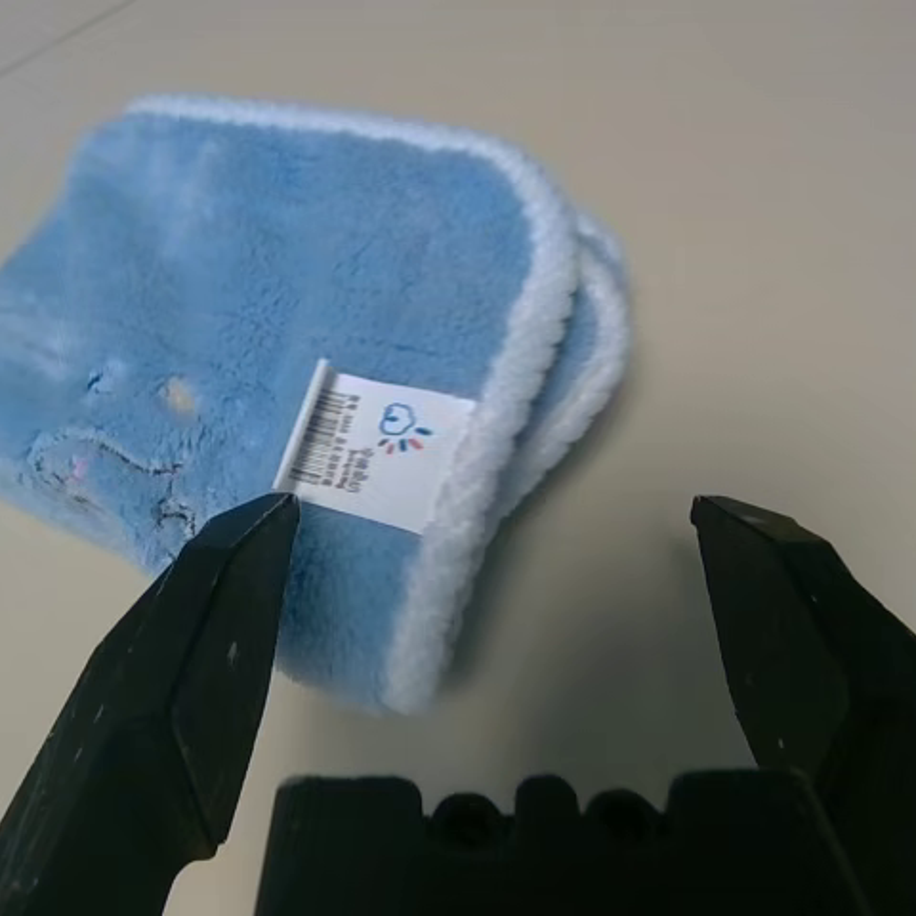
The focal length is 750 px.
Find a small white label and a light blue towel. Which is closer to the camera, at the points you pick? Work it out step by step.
Small white label: at (371, 449), depth ≈ 14.2 cm
Light blue towel: at (291, 252), depth ≈ 16.4 cm
Depths: 14.2 < 16.4
Closer to the camera: small white label
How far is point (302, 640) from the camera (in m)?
0.14
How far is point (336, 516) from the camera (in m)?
0.14
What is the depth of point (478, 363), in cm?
14.2
